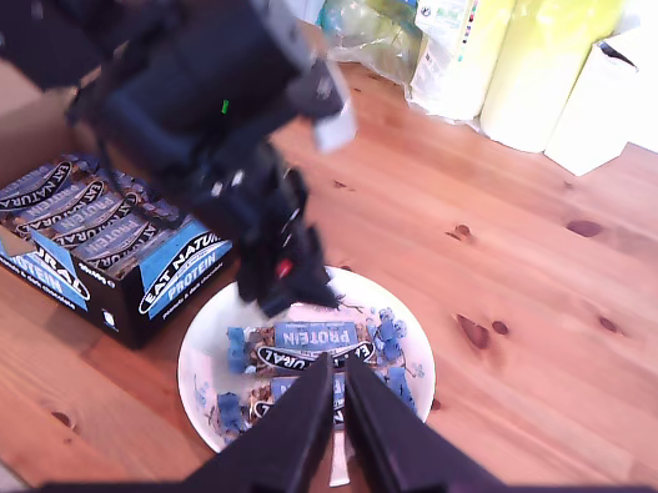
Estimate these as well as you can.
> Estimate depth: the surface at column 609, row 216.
Approx. 650 mm.
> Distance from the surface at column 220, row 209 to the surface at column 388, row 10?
Approx. 540 mm.
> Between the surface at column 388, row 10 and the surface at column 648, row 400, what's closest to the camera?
The surface at column 648, row 400.
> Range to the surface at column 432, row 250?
Approx. 580 mm.
